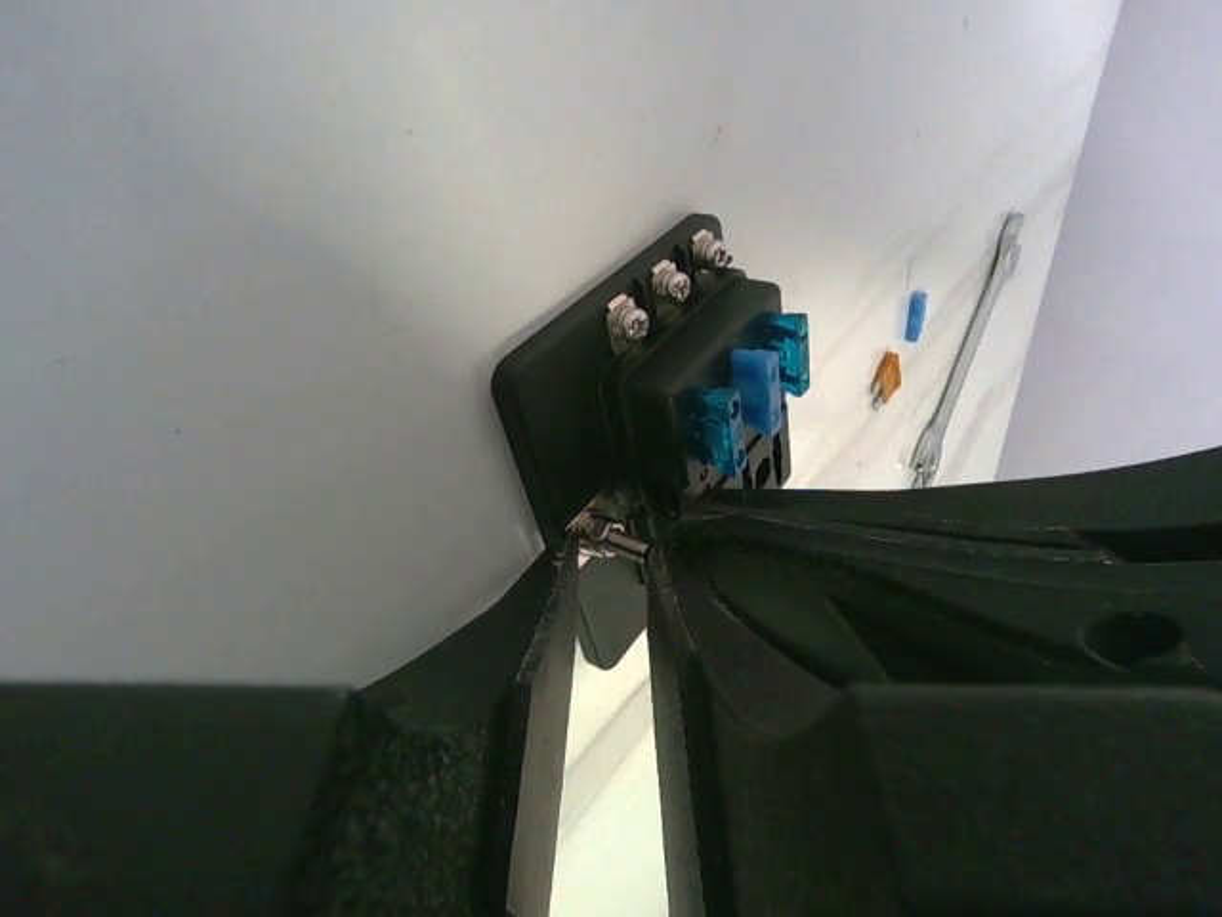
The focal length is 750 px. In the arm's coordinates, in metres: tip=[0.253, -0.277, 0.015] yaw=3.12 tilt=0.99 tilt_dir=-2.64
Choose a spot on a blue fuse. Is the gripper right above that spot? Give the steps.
Blue fuse: at (753, 367)
Spot straight below the gripper: (577, 552)
Offset right in the image ≈ 0.023 m
Offset up in the image ≈ 0.037 m
Image right, in the arm's axes = (cos(yaw), sin(yaw)) = (cos(3.12), sin(3.12)) = (-1.000, 0.022)
Image up, in the arm's axes = (-sin(yaw), cos(yaw)) = (-0.022, -1.000)
Move = offset right · image right + offset up · image up = 0.023 · (-1.000, 0.022) + 0.037 · (-0.022, -1.000) = (-0.024, -0.036) m
Goal = tip + move = (0.253, -0.277) + (-0.024, -0.036) = (0.229, -0.313) m
Length of the move = √((-0.024)² + (-0.036)²) = 0.043 m
Lined up (within 0.02 m)? 0.043 ≥ 0.02, so no
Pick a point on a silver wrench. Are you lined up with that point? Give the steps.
Silver wrench: at (927, 457)
Spot straight below the gripper: (577, 552)
Offset right in the image ≈ 0.281 m
Offset up in the image ≈ -0.084 m (measured in the arm's xy plane; from this camera angle, the point appears above the landing spot)
Image right, in the arm's axes = (cos(yaw), sin(yaw)) = (cos(3.12), sin(3.12)) = (-1.000, 0.022)
Image up, in the arm's axes = (-sin(yaw), cos(yaw)) = (-0.022, -1.000)
Move = offset right · image right + offset up · image up = 0.281 · (-1.000, 0.022) + (-0.084) · (-0.022, -1.000) = (-0.279, 0.090) m
Goal = tip + move = (0.253, -0.277) + (-0.279, 0.090) = (-0.026, -0.187) m
Length of the move = √((-0.279)² + 0.090²) = 0.293 m
Lined up (within 0.02 m)? 0.293 ≥ 0.02, so no
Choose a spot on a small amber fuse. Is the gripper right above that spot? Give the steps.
Small amber fuse: at (884, 386)
Spot straight below the gripper: (577, 552)
Offset right in the image ≈ 0.194 m
Offset up in the image ≈ -0.021 m (measured in the arm's xy plane; from this camera angle, the point appears above the landing spot)
Image right, in the arm's axes = (cos(yaw), sin(yaw)) = (cos(3.12), sin(3.12)) = (-1.000, 0.022)
Image up, in the arm's axes = (-sin(yaw), cos(yaw)) = (-0.022, -1.000)
Move = offset right · image right + offset up · image up = 0.194 · (-1.000, 0.022) + (-0.021) · (-0.022, -1.000) = (-0.194, 0.025) m
Goal = tip + move = (0.253, -0.277) + (-0.194, 0.025) = (0.059, -0.252) m
Length of the move = √((-0.194)² + 0.025²) = 0.196 m
Lined up (within 0.02 m)? 0.196 ≥ 0.02, so no
